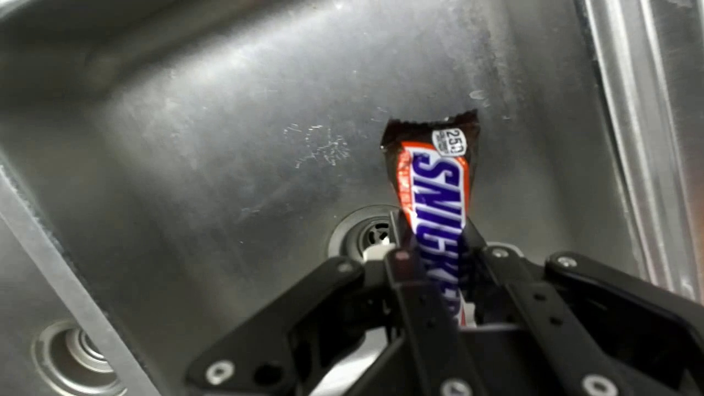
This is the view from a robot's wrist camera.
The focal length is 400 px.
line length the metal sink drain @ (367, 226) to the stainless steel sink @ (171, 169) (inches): 7.8
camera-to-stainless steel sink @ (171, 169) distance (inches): 15.0
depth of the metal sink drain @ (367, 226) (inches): 16.2
